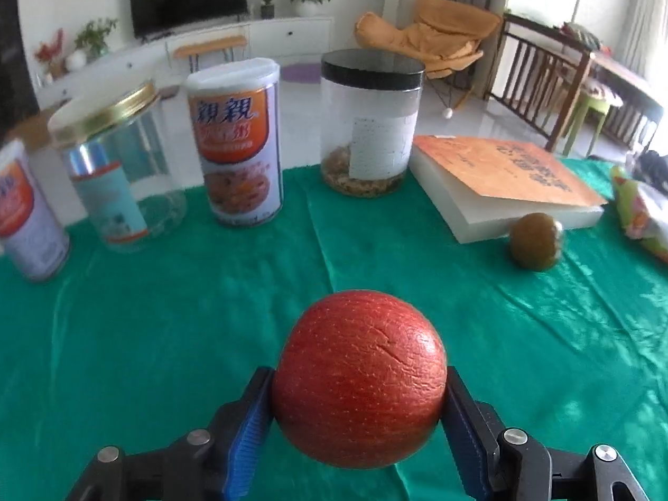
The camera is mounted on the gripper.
Depth estimate for the gold-lidded jar near column 118, row 161, please. (Unit: inches) Reply in plain English. Seen from the camera, the gold-lidded jar near column 118, row 161 lies at a depth of 6.5 inches.
The brownish-green fruit near column 536, row 241 and the red apple near column 359, row 382: distance? (Unit: inches) Reply in plain English. Going straight from the brownish-green fruit to the red apple covers 8.1 inches.
what's the real distance the orange-covered book near column 507, row 176 to the gold-lidded jar near column 118, row 161
(Unit: inches) Reply in plain English. The straight-line distance between the orange-covered book and the gold-lidded jar near column 118, row 161 is 12.8 inches.
Estimate how far from the lens the black-lidded jar near column 370, row 123 is. (Unit: inches) Reply in plain English. The estimated depth of the black-lidded jar near column 370, row 123 from the camera is 9.0 inches.
Any idea how wide the red apple is? (Unit: inches) Reply in plain English. Side to side, the width of the red apple is about 2.1 inches.
